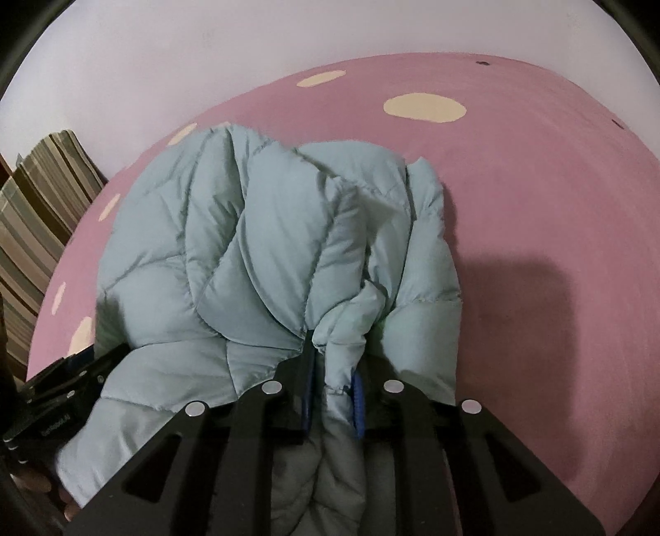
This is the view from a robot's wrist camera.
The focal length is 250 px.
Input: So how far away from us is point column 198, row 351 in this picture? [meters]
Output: 0.122 m
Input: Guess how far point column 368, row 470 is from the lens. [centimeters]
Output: 7.4 cm
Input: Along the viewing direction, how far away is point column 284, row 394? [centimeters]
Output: 7.2 cm
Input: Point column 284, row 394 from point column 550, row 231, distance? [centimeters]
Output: 19.8 cm
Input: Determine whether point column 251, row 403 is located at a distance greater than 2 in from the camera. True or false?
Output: True
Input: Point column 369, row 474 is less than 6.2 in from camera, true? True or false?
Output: True
